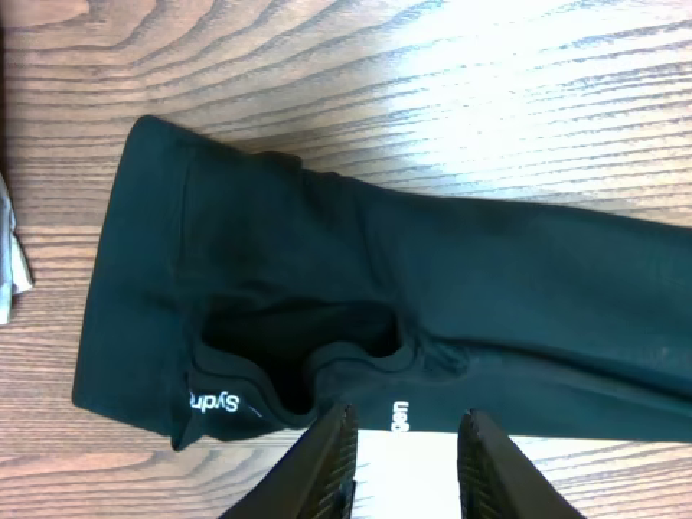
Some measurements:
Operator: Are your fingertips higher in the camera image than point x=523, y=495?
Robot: Yes.
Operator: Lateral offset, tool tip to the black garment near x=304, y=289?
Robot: For the black garment near x=304, y=289: 6.2 cm to the left.
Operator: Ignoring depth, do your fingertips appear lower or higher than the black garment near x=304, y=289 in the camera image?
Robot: In the camera image, the fingertips appear lower than the black garment near x=304, y=289.
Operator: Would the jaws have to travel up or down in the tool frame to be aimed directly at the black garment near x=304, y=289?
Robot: In the gripper's frame, pointing straight at the black garment near x=304, y=289 requires the gripper to move down.
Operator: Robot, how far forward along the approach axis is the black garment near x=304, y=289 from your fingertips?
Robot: 17.0 cm forward.
